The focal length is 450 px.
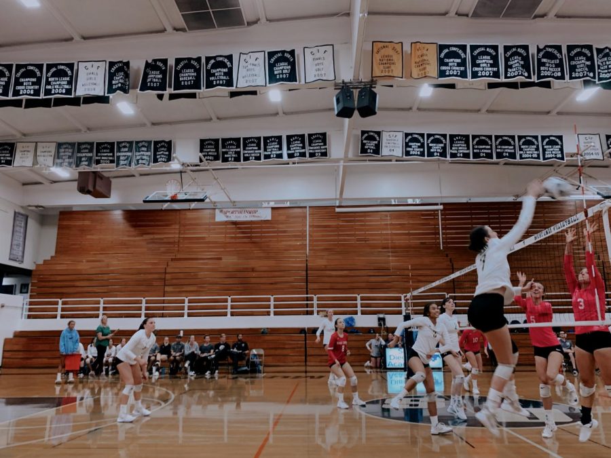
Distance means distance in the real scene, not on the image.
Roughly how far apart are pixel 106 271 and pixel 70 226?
12.1ft

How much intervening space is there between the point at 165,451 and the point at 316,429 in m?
2.23

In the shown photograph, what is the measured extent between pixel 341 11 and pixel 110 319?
14.7 metres

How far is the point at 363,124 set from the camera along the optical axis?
56.6ft

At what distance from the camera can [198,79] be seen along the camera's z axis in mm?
11891

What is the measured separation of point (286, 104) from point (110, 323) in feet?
37.3

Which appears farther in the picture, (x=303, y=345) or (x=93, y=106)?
(x=303, y=345)

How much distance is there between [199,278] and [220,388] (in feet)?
29.5

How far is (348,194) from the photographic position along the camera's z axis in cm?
2006

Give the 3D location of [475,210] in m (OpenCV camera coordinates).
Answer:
(8.18, -0.88, 21.55)

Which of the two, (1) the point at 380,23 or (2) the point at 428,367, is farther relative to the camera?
(1) the point at 380,23

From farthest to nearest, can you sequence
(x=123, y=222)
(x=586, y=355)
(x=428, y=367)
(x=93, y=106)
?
(x=123, y=222) → (x=93, y=106) → (x=428, y=367) → (x=586, y=355)

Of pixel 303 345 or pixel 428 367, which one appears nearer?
pixel 428 367

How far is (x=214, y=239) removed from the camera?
22062mm

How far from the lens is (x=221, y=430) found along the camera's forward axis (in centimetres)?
669

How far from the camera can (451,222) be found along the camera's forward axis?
21484 millimetres

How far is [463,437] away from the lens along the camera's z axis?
6070mm

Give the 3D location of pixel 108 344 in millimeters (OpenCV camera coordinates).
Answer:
(-6948, 4080, 15844)

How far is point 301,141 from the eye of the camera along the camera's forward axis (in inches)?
643

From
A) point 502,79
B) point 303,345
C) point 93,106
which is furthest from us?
point 303,345

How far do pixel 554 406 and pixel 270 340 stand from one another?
11770 millimetres

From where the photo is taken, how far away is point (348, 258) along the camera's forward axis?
68.5 feet

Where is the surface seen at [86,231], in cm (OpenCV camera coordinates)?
(-1092, 14, 2234)
